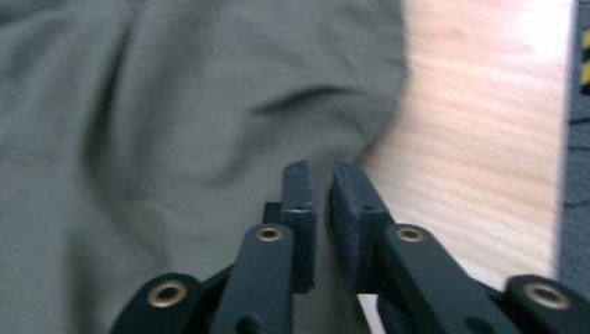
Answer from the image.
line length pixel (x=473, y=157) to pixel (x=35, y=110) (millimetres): 269
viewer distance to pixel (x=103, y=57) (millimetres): 206
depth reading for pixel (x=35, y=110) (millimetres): 199
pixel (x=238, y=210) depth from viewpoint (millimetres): 155
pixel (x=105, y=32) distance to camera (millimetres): 223
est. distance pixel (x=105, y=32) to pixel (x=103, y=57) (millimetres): 31
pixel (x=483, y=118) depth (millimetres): 166
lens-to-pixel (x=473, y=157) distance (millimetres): 154
